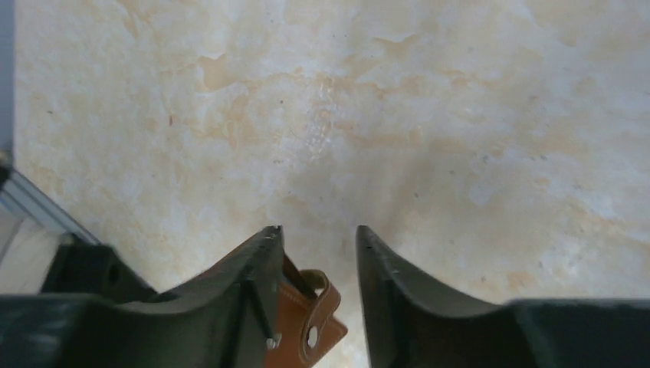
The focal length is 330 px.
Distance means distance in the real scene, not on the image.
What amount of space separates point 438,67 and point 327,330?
16.7 centimetres

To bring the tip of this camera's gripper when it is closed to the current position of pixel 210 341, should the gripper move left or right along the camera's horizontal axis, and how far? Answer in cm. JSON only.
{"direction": "left", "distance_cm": 2.1}

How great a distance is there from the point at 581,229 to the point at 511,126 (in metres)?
0.065

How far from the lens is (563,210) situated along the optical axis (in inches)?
6.93

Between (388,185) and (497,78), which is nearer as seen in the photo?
(497,78)

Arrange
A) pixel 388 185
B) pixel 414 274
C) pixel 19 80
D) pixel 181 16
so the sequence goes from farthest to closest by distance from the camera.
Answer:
pixel 19 80
pixel 181 16
pixel 388 185
pixel 414 274

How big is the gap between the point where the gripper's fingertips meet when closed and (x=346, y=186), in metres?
0.088

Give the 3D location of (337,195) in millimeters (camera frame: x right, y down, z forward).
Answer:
(9, 7, 237)

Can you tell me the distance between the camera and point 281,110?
24.6 cm

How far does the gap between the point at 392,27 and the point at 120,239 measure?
35.8 cm

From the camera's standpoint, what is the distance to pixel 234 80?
26.0 cm

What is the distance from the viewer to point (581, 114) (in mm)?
166

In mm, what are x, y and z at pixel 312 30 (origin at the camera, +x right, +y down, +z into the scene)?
(-9, -105, 223)

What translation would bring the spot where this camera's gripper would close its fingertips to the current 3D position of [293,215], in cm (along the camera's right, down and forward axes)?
(-2.1, 0.2, 10.8)

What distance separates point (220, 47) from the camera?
0.261 m

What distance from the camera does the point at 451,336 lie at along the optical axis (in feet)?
0.175

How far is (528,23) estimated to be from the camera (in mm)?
169

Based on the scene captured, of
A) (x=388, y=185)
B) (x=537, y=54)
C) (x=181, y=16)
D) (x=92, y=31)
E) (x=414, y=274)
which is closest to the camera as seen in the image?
(x=414, y=274)

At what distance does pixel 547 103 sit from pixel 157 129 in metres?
0.308

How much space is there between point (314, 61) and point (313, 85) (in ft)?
0.052

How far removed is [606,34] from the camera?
0.156 meters

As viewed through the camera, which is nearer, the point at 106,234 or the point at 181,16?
the point at 181,16

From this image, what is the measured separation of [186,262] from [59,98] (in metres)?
0.252

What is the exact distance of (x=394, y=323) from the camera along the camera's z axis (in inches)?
3.64

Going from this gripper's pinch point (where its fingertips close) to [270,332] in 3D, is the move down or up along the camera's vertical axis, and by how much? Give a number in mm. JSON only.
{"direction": "down", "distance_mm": 42}

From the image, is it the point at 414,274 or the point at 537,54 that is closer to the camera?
the point at 414,274

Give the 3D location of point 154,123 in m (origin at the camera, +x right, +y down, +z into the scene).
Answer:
(-0.161, -0.060, 0.311)
